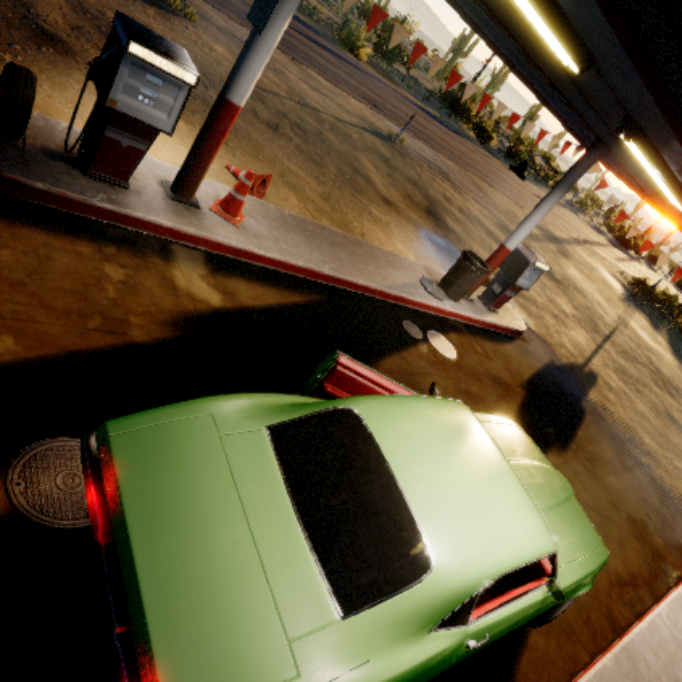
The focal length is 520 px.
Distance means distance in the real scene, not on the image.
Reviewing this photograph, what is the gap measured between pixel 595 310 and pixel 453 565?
19564 millimetres

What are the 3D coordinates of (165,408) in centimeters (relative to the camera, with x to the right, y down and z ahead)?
(-101, 40, 317)

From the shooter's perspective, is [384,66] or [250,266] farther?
[384,66]

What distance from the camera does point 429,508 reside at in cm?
312

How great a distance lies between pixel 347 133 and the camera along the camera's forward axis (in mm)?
14645

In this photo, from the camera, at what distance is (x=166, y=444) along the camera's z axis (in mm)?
3010

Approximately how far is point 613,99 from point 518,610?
236 inches

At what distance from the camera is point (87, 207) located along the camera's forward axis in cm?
567

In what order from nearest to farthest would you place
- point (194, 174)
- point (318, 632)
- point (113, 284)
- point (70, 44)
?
1. point (318, 632)
2. point (113, 284)
3. point (194, 174)
4. point (70, 44)

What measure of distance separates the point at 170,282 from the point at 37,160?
1692 millimetres

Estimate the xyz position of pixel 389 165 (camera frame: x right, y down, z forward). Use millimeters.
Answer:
(1503, -5135, 15212)

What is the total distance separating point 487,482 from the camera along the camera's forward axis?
3.62 m

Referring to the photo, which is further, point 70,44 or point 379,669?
point 70,44

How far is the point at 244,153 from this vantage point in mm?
9499

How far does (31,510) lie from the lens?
336cm

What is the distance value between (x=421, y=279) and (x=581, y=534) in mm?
5896

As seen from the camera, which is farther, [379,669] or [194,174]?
[194,174]

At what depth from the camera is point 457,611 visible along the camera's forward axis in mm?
3049

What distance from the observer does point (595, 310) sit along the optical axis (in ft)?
64.8

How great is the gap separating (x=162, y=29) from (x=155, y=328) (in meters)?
8.93

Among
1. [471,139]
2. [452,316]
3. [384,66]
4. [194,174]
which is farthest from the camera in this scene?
[471,139]

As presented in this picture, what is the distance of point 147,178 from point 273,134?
16.8ft

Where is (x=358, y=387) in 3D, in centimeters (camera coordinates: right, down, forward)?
(19, 44, 485)
